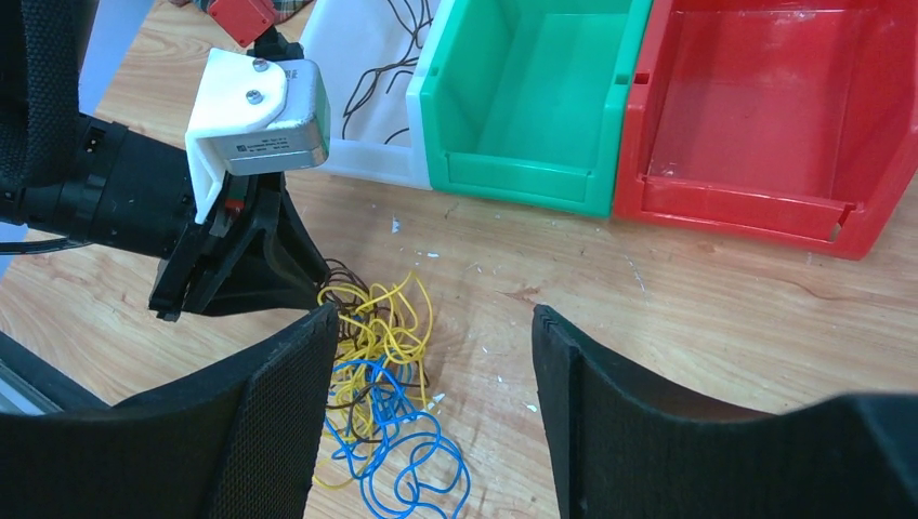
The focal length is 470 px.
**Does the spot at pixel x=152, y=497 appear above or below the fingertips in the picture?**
below

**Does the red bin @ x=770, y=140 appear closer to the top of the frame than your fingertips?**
yes

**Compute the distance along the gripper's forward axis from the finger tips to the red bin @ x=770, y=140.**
~15.3 centimeters

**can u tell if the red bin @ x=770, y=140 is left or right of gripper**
right

